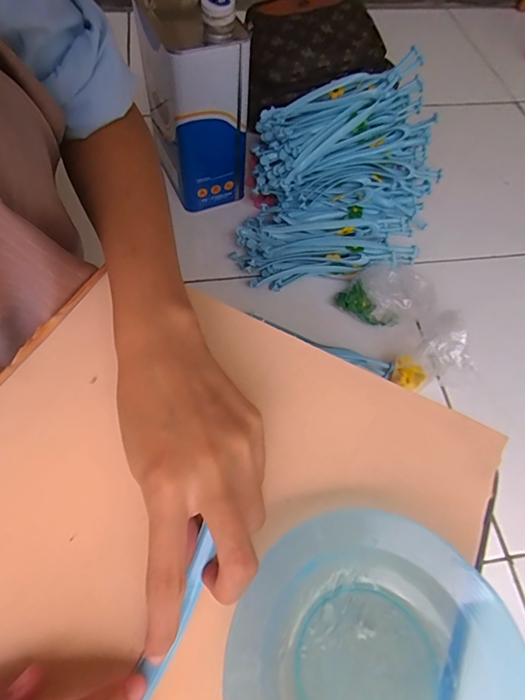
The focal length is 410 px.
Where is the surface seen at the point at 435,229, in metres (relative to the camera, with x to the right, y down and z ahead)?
(0.428, -0.301, 1.026)

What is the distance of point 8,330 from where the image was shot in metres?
0.274

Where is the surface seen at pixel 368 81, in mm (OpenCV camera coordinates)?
(137, -348, 524)

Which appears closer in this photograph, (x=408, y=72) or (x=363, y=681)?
(x=363, y=681)

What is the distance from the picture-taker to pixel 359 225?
1.830 feet

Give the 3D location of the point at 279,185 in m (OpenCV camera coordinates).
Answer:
(0.023, -0.224, 0.557)

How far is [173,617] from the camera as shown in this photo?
18.4cm

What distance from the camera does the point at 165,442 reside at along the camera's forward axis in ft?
0.638

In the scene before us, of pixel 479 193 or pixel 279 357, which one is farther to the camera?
pixel 479 193

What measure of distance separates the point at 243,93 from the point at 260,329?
38.8 cm

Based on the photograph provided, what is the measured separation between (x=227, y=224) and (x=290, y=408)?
1.474ft

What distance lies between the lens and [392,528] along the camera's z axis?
0.214 meters

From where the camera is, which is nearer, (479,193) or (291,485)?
(291,485)

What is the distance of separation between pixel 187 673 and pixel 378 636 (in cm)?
9.2

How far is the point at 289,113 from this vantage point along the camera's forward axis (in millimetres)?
549

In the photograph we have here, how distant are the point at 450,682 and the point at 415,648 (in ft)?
0.059

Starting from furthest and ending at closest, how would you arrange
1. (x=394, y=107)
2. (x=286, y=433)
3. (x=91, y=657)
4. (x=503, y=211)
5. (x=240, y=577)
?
(x=503, y=211)
(x=394, y=107)
(x=286, y=433)
(x=91, y=657)
(x=240, y=577)

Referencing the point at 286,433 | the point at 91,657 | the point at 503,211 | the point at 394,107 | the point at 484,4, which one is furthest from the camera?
the point at 484,4

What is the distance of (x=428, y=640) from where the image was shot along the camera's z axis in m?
0.208

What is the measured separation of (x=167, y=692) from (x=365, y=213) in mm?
558

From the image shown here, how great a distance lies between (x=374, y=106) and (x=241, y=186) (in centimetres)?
22.3

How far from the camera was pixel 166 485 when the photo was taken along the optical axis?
0.613ft

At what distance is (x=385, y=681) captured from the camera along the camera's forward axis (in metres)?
0.201
